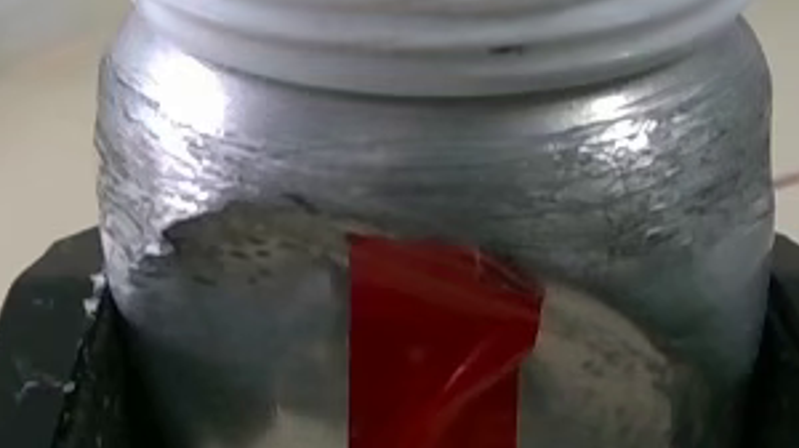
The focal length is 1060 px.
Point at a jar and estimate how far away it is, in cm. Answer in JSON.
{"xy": [438, 321], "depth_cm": 6.2}
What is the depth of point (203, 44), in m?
0.06
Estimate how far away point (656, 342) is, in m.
0.07
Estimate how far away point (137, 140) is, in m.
0.07
